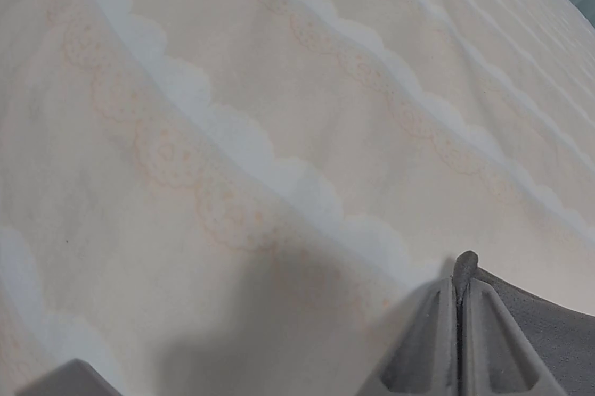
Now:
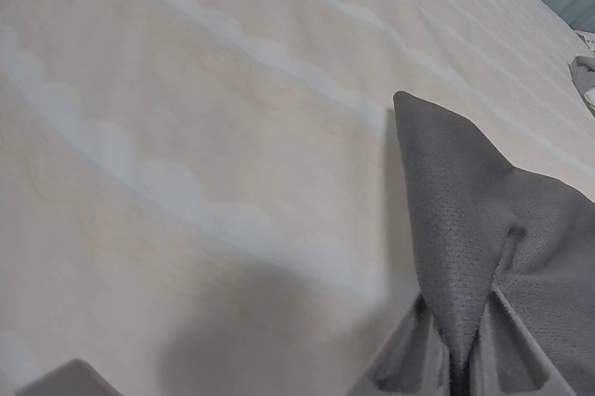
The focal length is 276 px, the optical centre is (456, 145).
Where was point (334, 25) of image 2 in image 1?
[312, 50]
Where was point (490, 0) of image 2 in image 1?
[552, 37]
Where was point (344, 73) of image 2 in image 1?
[297, 128]
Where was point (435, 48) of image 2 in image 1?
[464, 94]
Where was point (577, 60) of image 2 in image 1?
out of view
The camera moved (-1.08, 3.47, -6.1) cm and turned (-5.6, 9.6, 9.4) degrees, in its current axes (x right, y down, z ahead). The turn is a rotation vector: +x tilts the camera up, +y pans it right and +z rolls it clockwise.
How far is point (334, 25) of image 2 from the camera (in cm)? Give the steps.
In image 1: (312, 50)
Lens distortion: too large to triangulate
Estimated depth ≈ 15.2 cm
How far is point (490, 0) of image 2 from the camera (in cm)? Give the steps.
In image 1: (552, 37)
Lens distortion: too large to triangulate
Estimated depth ≈ 43.8 cm
